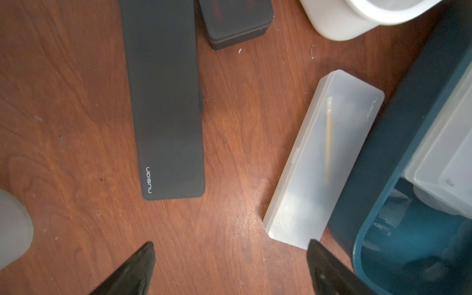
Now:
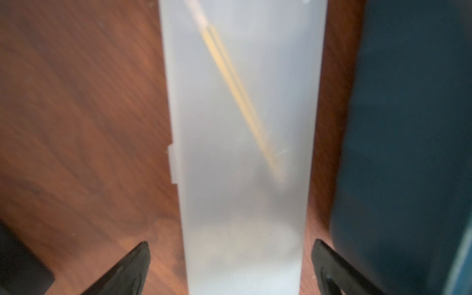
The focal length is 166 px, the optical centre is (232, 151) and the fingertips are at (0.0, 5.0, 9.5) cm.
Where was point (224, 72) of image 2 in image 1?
[327, 137]
